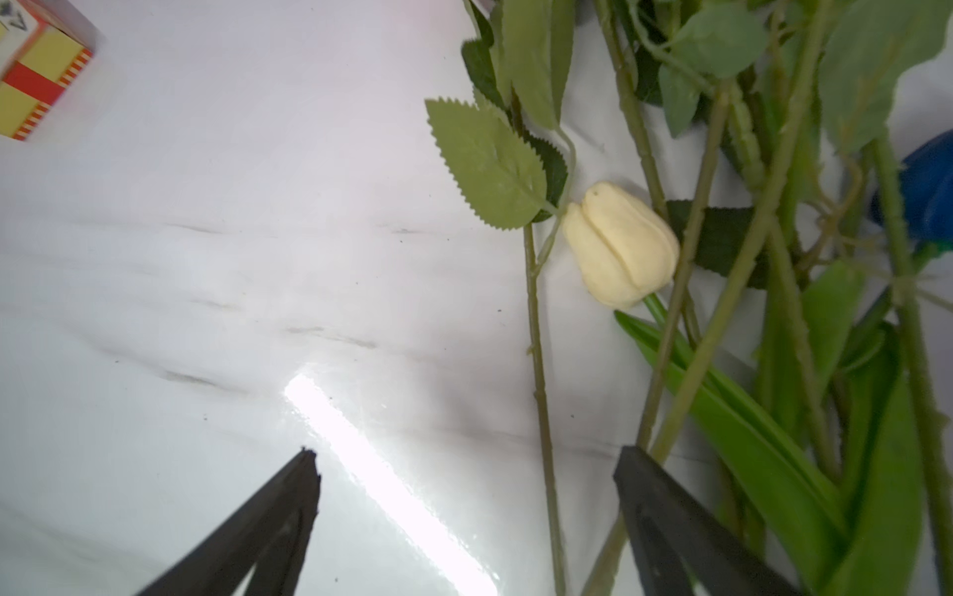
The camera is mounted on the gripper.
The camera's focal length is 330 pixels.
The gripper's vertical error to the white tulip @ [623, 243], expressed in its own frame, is 5.0 centimeters up.
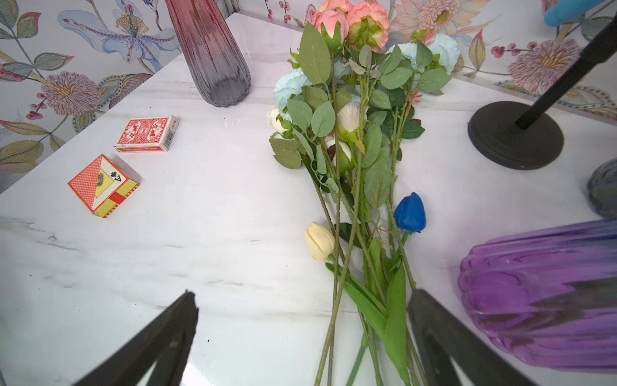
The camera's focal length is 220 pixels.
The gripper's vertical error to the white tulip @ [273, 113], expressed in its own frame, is 2.9 centimeters up.
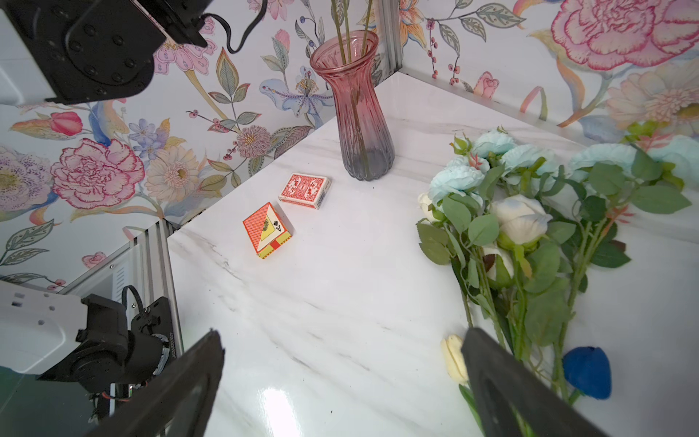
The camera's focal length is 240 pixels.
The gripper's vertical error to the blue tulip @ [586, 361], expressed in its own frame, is 14.2 centimeters down.
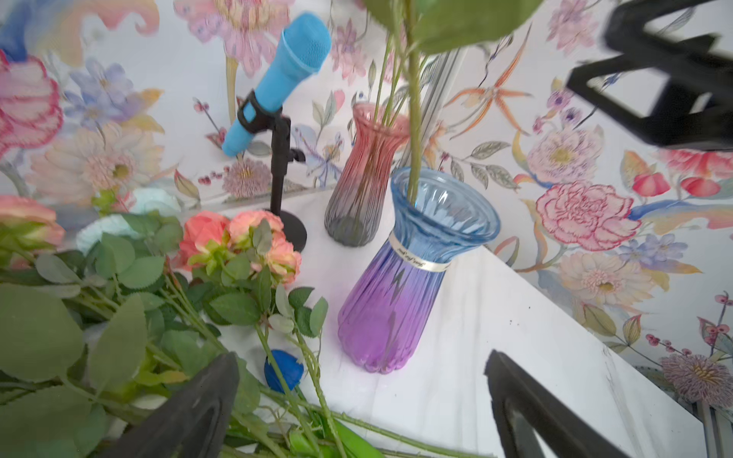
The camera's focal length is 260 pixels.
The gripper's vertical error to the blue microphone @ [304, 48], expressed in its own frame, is 11.8 centimeters up.
